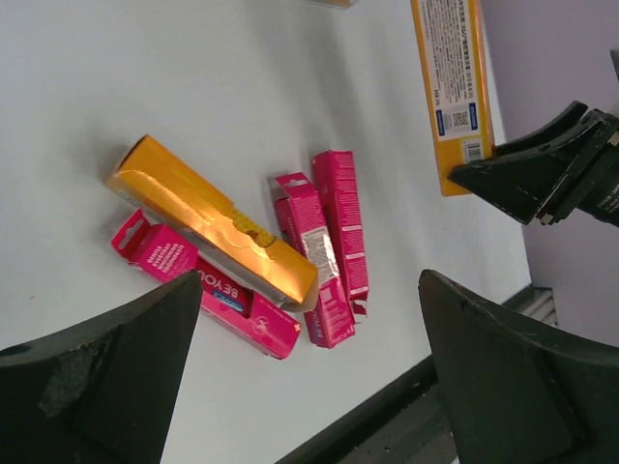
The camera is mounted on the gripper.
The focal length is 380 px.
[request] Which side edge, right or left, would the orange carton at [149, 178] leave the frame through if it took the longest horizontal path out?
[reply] Right
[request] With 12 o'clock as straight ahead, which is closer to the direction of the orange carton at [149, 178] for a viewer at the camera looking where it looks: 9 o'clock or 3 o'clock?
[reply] 9 o'clock
